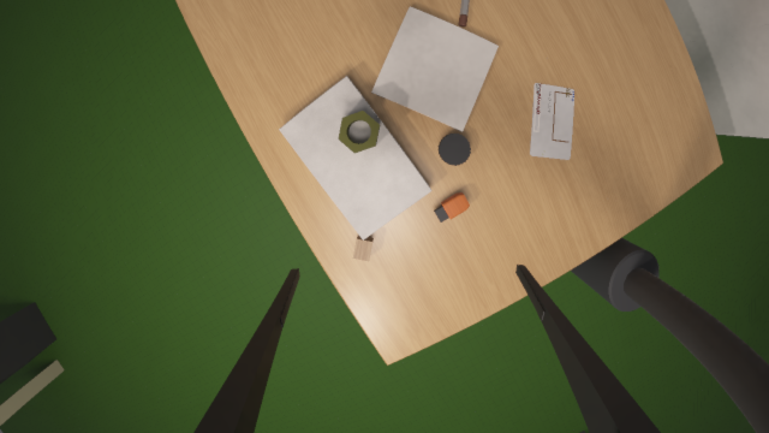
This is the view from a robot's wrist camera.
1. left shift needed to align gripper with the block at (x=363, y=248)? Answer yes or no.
yes
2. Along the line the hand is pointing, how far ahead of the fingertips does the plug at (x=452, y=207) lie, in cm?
24.7 cm
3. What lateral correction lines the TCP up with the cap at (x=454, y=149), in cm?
6.7 cm to the right
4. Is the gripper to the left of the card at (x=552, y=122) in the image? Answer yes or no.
yes
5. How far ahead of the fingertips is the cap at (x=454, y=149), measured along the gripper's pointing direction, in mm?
264 mm
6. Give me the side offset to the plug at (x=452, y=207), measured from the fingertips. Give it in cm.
6.5 cm to the right
